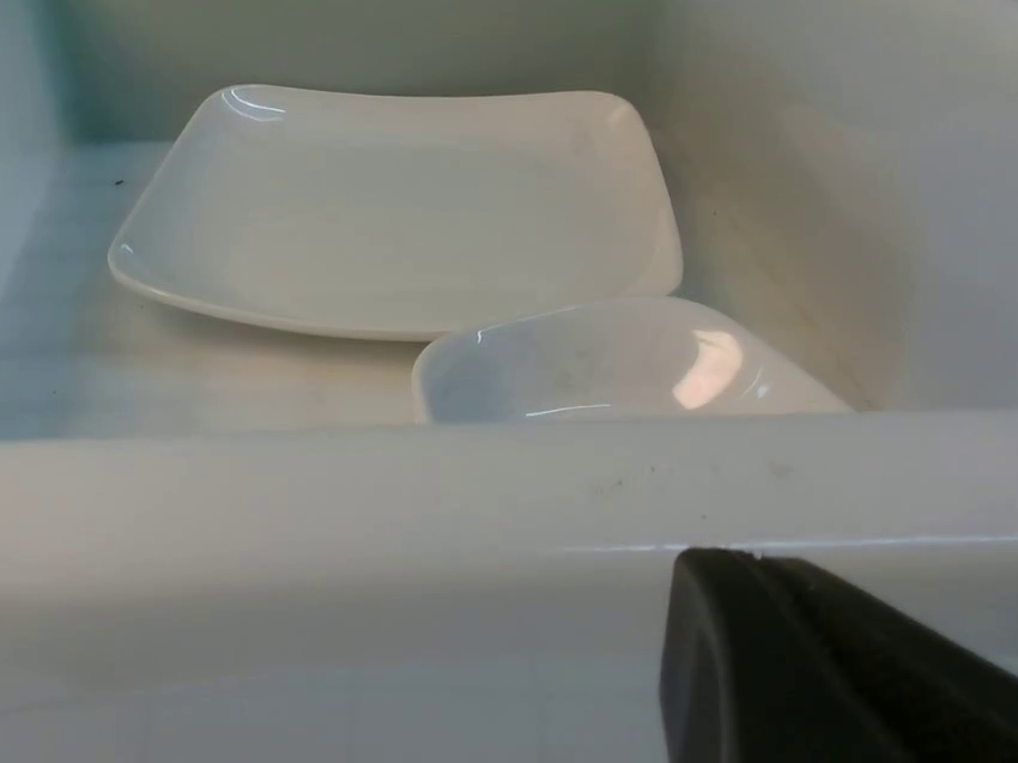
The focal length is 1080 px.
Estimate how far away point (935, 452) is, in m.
0.14
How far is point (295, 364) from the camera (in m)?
0.40
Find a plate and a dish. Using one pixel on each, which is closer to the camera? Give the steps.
Plate: at (405, 207), depth ≈ 51.0 cm
Dish: at (610, 361), depth ≈ 36.9 cm
Compare the depths: 36.9 < 51.0
Closer to the camera: dish
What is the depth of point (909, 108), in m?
0.37
